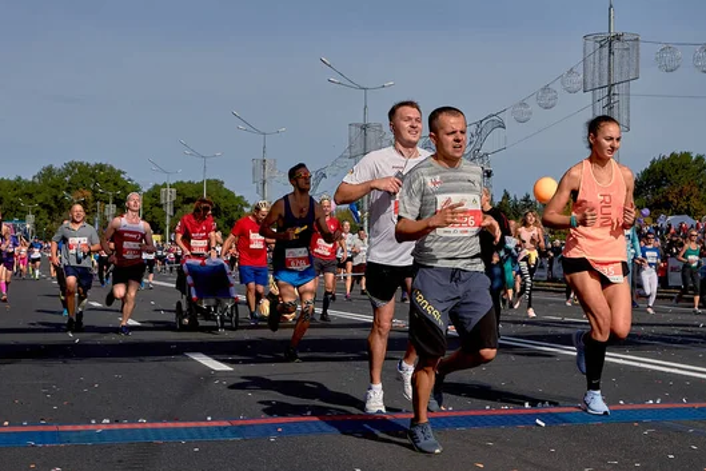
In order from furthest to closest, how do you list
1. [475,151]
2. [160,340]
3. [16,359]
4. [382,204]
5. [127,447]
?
[475,151]
[160,340]
[16,359]
[382,204]
[127,447]

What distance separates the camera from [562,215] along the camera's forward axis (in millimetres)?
7361

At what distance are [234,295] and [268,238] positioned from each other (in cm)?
451

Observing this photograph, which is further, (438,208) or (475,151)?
(475,151)

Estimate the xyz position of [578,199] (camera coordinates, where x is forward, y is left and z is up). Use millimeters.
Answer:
(7401, -1441, 230)

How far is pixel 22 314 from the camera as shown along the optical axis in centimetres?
2033

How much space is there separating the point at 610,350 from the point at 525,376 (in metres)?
3.17

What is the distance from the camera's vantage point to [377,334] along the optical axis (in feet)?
24.8

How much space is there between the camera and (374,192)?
7.99m

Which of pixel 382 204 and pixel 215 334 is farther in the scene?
pixel 215 334

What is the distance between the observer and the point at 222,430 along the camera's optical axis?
6.81m

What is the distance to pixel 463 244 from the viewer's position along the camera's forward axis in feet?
20.9

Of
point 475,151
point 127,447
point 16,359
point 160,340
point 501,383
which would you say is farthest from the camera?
point 475,151

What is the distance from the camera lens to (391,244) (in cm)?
767

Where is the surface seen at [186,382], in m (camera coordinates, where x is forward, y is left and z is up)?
(9.31, 1.33, -1.17)

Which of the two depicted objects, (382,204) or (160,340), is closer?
(382,204)

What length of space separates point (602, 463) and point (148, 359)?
6.50 metres

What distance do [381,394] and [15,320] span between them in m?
12.2

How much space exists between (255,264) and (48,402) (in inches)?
365

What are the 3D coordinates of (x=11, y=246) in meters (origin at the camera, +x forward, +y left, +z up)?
(24.43, 7.15, -0.22)

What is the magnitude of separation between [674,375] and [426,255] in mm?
4360

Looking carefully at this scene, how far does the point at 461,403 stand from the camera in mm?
7914

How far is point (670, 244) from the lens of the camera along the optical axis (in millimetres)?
35318
